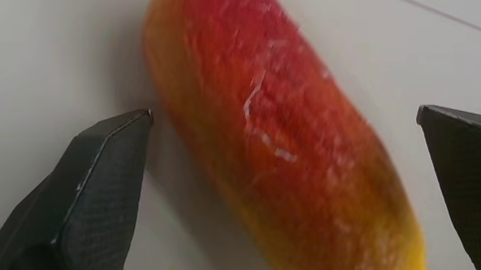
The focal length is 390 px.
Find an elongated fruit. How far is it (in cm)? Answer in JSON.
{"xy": [287, 150], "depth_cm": 8.2}
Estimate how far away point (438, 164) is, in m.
0.091
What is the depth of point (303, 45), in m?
0.095
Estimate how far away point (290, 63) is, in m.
0.089
